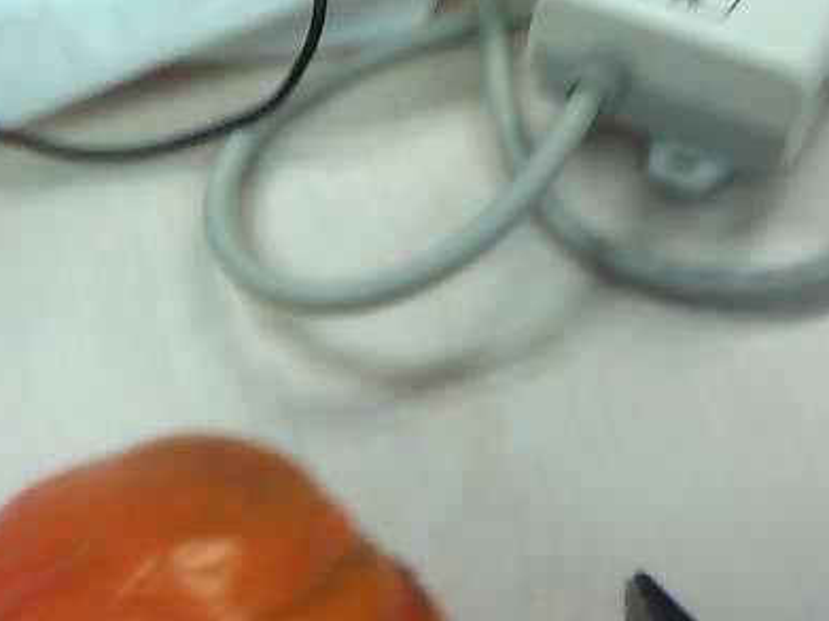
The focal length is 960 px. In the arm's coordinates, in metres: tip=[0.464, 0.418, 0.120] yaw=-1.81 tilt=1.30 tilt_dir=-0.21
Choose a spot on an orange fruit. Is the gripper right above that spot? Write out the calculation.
Orange fruit: at (177, 586)
Where the gripper would land: (248, 588)
Offset right in the picture ≈ -0.002 m
Offset up in the picture ≈ -0.007 m
Picture right, in the arm's axes = (cos(yaw), sin(yaw)) = (cos(-1.81), sin(-1.81)) = (-0.237, -0.972)
Picture up, in the arm's axes = (-sin(yaw), cos(yaw)) = (0.972, -0.237)
Move = offset right * picture right + offset up * picture up = -0.002 * (-0.237, -0.972) + (-0.007) * (0.972, -0.237) = (-0.006, 0.004) m
New position = tip + move = (0.464, 0.418) + (-0.006, 0.004) = (0.458, 0.422) m
Distance to move = sqrt((-0.006)^2 + 0.004^2) = 0.007 m
Lined up (within 0.02 m)? 0.007 < 0.02, so yes
